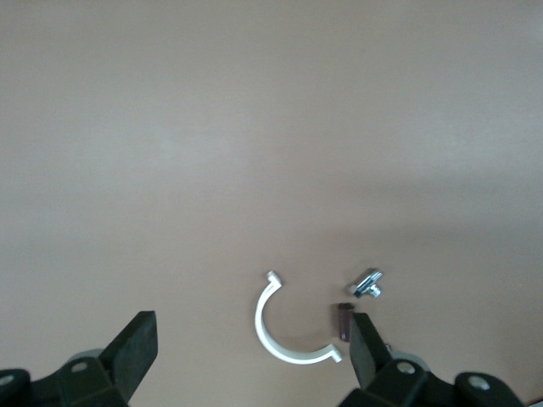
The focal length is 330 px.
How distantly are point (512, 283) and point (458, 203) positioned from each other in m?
0.17

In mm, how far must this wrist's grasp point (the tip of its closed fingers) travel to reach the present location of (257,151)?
430

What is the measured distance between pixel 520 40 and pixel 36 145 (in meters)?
0.83

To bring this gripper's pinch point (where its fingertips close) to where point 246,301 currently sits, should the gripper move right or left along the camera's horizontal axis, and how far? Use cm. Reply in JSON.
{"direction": "left", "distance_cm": 4.0}

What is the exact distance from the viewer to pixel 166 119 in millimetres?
564

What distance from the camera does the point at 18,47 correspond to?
560 mm

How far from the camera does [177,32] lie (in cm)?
54.6

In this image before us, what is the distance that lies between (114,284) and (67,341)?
151 mm

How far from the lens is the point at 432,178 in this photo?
556 millimetres

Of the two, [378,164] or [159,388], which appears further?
[159,388]

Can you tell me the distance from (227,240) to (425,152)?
1.218 feet

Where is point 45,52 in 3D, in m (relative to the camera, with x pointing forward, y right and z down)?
(0.559, -0.392, -0.266)

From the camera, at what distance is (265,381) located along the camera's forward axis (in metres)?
0.61

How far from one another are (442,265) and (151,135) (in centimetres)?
55.6

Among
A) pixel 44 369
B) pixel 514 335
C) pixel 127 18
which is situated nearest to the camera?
pixel 127 18

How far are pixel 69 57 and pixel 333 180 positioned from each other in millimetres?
500

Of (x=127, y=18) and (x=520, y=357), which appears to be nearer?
(x=127, y=18)

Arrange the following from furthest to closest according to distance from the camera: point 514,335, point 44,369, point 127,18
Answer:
point 44,369
point 514,335
point 127,18

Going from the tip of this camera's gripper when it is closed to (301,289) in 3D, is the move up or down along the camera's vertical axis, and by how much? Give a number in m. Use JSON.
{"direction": "down", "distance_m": 0.086}

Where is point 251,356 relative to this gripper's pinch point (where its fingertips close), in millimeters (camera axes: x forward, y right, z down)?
(445, -32, 216)

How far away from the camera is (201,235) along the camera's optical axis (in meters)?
0.59

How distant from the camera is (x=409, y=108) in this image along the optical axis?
0.54 metres

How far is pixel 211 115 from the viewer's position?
1.837 ft

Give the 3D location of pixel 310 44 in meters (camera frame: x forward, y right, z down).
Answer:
(0.539, 0.059, -0.268)

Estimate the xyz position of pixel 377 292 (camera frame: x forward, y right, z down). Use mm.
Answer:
(569, 179, 149)

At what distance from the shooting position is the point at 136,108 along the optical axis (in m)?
0.56
